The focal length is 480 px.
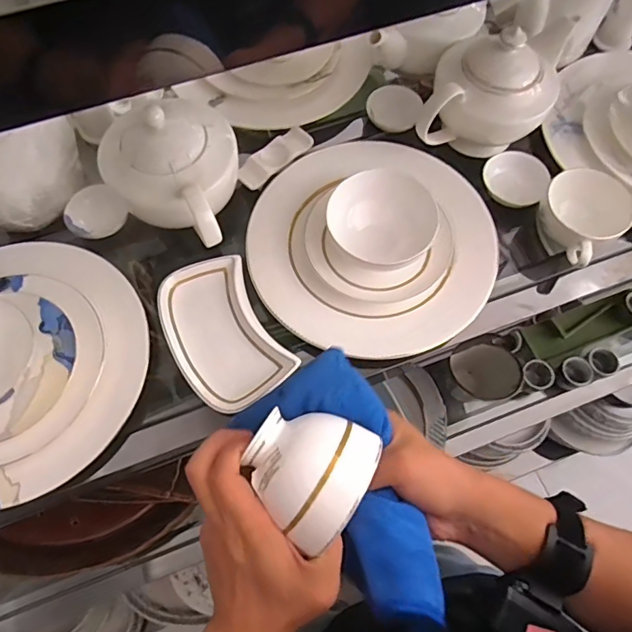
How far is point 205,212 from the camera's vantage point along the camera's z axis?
455mm

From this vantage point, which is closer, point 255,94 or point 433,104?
point 433,104

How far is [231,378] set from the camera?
18.53 inches

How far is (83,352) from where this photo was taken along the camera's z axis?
1.517ft

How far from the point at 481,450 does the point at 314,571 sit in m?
0.955

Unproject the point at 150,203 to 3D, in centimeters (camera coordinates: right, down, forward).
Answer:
(-16.6, -11.4, 48.9)

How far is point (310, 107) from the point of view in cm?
61.6

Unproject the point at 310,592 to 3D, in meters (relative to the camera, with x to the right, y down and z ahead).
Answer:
(-0.003, 0.166, 0.290)

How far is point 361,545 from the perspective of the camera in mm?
301

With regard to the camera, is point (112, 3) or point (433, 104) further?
point (433, 104)

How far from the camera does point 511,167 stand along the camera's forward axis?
55.7 cm

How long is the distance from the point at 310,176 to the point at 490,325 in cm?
26.0

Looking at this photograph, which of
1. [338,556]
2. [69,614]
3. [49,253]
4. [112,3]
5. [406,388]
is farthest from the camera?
[69,614]

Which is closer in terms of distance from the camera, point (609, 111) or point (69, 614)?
point (609, 111)

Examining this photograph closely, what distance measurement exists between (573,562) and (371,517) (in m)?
0.148

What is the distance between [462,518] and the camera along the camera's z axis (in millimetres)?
338

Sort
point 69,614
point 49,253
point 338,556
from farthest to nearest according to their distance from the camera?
point 69,614 → point 49,253 → point 338,556

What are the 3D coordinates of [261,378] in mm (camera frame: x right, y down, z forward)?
(-52, 61, 469)

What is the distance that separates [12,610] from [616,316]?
1.339 metres

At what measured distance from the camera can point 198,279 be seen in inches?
20.15

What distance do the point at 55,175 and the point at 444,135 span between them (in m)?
0.436

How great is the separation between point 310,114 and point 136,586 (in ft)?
3.490

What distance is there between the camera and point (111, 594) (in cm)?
108.3
